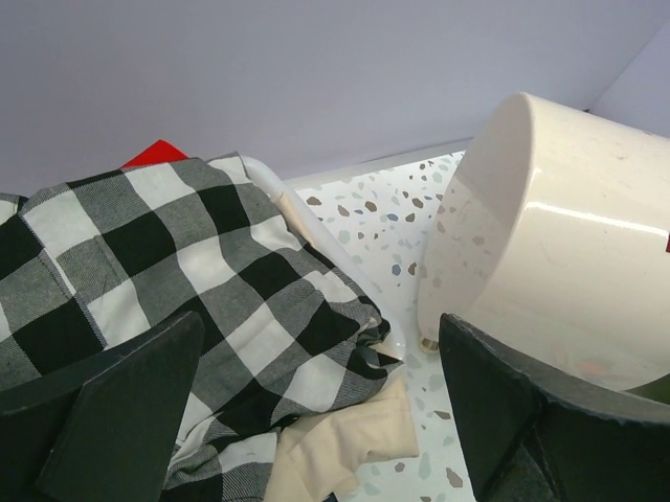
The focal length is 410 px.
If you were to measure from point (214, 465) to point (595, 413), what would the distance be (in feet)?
0.805

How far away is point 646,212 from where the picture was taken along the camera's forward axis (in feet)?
0.907

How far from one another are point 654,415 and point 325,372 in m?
0.235

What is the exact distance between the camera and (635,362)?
0.310 meters

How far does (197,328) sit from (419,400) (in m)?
0.338

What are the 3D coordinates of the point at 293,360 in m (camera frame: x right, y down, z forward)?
(-0.034, 0.076, 0.292)

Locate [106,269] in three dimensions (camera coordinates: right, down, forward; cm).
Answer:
(-15.8, 1.0, 27.2)

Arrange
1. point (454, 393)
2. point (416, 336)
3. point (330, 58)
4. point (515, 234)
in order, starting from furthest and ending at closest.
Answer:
point (416, 336) > point (330, 58) > point (515, 234) > point (454, 393)

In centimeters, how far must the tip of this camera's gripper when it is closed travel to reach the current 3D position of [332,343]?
14.3

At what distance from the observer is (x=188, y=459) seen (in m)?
0.249

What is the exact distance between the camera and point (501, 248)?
0.283 m

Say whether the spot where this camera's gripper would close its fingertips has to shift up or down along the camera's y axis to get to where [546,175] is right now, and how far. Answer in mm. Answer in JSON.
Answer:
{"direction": "up", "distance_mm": 79}

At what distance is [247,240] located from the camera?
1.189ft

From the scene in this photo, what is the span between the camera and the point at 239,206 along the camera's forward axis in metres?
0.360

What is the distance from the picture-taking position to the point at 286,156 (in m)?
0.532

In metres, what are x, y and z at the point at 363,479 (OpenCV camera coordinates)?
(0.020, 0.209, 0.376)

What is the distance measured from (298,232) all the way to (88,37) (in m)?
0.226

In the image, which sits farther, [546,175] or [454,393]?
[546,175]

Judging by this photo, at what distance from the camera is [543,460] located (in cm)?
7.4

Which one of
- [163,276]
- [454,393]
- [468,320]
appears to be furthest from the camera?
[468,320]

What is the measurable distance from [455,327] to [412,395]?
0.326 m

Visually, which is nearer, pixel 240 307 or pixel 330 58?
pixel 240 307

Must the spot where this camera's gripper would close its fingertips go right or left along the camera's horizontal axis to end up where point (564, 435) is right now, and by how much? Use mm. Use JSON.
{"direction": "right", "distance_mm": 45}

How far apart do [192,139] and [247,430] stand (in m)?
0.313

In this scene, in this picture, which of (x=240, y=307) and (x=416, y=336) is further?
(x=416, y=336)

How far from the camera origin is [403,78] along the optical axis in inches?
20.12

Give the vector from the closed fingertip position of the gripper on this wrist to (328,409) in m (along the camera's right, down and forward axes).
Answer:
(-0.001, 0.081, 0.128)
